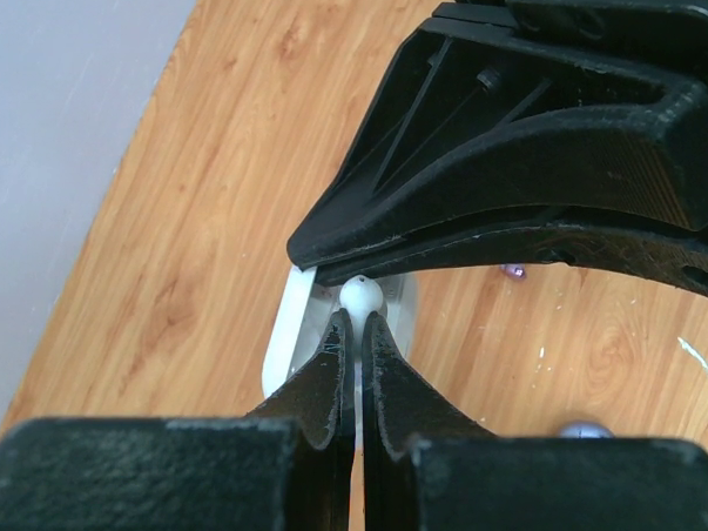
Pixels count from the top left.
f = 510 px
Estimate how far from the lens the point at (311, 180) is. -> 500 mm
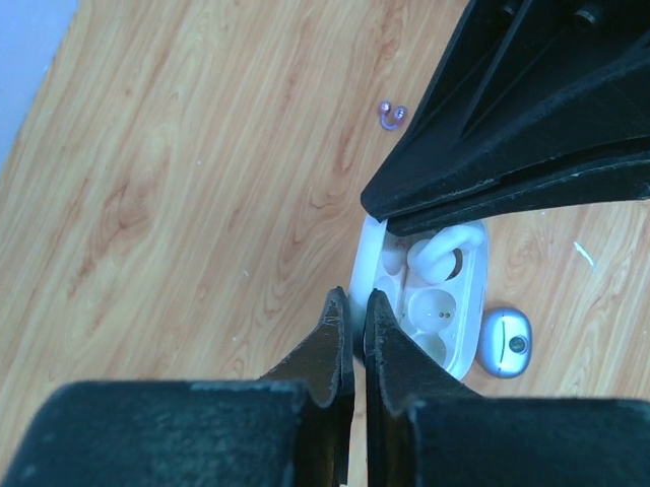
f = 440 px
Estimate how far from the lens the point at (464, 267) is. -> 142 mm
